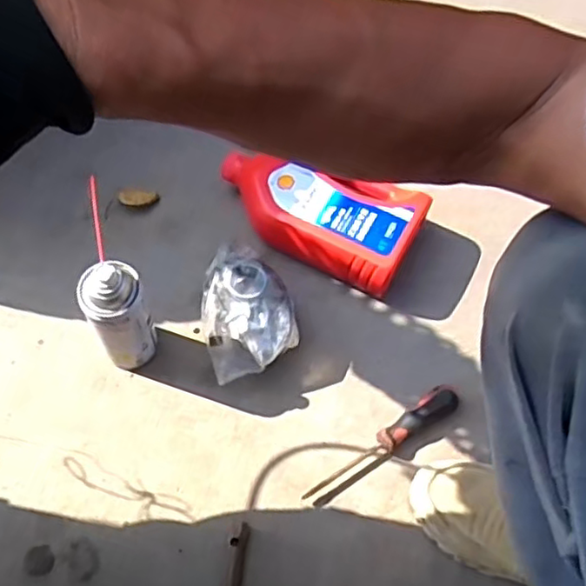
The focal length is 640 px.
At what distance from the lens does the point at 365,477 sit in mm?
714

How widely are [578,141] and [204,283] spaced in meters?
0.54

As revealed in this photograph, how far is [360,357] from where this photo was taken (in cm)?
78.1

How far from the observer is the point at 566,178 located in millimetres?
303

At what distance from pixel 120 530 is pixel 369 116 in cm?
54.5

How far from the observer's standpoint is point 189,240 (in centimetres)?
82.3

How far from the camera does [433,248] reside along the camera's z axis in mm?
857

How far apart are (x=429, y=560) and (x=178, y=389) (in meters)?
0.33

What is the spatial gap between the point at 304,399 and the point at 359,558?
18.2cm

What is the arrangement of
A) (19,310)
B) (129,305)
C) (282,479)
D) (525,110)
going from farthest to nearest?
(19,310), (282,479), (129,305), (525,110)

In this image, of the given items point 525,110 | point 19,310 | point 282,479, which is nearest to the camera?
point 525,110

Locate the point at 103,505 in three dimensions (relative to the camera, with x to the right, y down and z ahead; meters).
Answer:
(-0.208, 0.232, 0.677)

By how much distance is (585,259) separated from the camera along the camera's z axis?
31.0 centimetres

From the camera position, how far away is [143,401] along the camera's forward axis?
0.73m

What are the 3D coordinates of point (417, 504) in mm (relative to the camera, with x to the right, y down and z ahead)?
(130, 226, 686)

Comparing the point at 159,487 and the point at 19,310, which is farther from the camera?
the point at 19,310

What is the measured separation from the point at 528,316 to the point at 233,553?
443 mm

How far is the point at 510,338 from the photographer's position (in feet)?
1.17

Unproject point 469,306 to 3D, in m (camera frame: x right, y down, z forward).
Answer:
(0.217, 0.019, 0.821)

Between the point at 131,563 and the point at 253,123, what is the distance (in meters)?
0.54

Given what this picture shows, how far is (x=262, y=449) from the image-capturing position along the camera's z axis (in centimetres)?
71.7

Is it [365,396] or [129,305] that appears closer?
[129,305]
